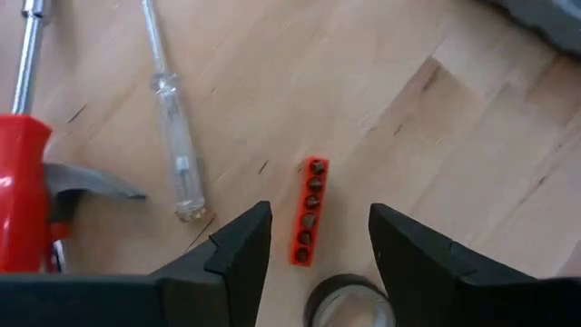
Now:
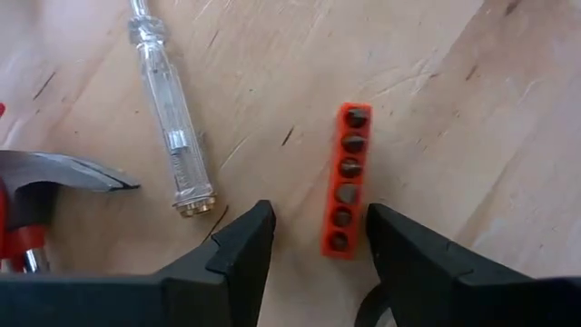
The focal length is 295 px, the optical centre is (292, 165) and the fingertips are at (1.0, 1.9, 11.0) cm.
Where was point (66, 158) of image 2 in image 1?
[98, 172]
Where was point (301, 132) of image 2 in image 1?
[273, 164]
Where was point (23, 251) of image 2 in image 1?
[52, 241]
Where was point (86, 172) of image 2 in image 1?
[111, 183]
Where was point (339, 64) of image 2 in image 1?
[304, 117]
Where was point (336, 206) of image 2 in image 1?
[301, 229]
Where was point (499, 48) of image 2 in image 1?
[418, 113]
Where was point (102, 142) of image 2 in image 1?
[121, 161]
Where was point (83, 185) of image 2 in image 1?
[108, 193]
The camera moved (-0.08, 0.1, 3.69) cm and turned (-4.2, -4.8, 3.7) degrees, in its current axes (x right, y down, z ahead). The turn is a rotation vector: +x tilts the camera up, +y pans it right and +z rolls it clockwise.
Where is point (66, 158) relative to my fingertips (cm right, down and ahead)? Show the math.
In image 1: (98, 172)
Lens distortion: small
With the camera's turn undone = (98, 172) rotated by (4.2, 4.8, -3.7) degrees = (132, 162)
Disparity in x = 132 − 66 = 66 px
Pixels from centre = 132 − 292 = -160 px
Depth = (focal length × move right − pixels from centre × move ahead) / disparity = (295 × (-0.08) − (-160) × 3.69) / 66 = (-23.6 − (-590.4)) / 66 = 566.8 / 66 = 8.6 cm
Right of the camera = (x − centre x) × depth / focal length = (66 − 292) × 8.6 / 295 = -6.6 cm
Down from the camera = (y − centre y) × depth / focal length = (158 − 165) × 8.6 / 295 = -0.2 cm
From the fingertips = (right, down, depth) − fingertips = (-6.6, -0.2, 8.6) − (1.0, 1.9, 11.0) = (-7.6, -2.1, -2.4) cm
Between the fingers? no
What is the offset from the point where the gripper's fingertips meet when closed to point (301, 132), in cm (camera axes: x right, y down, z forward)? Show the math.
In image 1: (273, 164)
Lens distortion: small, but the parallax is too slight for a reliable depth
Depth by eye ≈ 10.5 cm
Right of the camera = (x − centre x) × depth / focal length = (301 − 292) × 10.5 / 295 = 0.3 cm
Down from the camera = (y − centre y) × depth / focal length = (132 − 165) × 10.5 / 295 = -1.2 cm
From the fingertips = (right, down, depth) − fingertips = (0.3, -1.2, 10.5) − (1.0, 1.9, 11.0) = (-0.7, -3.1, -0.5) cm
Between the fingers? no
